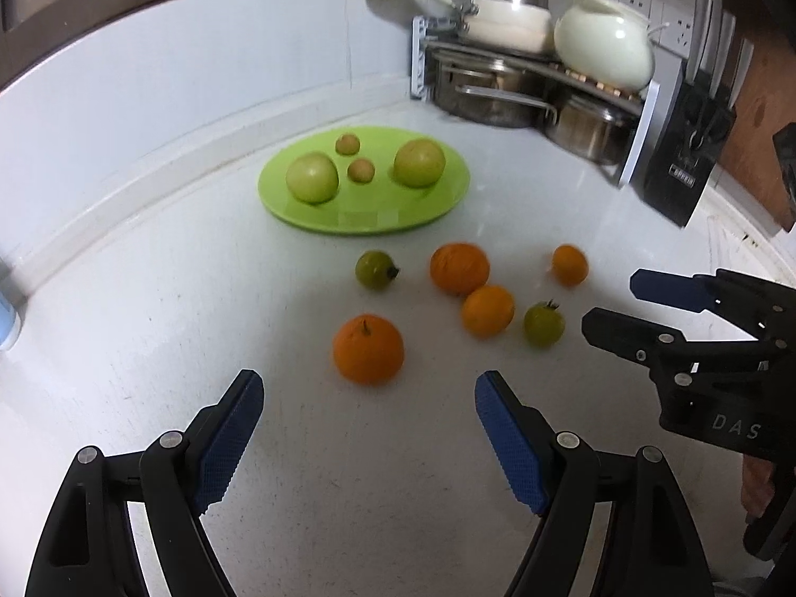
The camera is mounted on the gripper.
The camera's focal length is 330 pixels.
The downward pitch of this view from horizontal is 51°.
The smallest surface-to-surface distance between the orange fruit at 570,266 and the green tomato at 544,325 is 1.8 inches.
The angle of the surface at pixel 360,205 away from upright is 86°.
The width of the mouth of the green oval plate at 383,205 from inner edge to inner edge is 7.9 inches.
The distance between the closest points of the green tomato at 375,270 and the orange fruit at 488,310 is 2.1 inches.
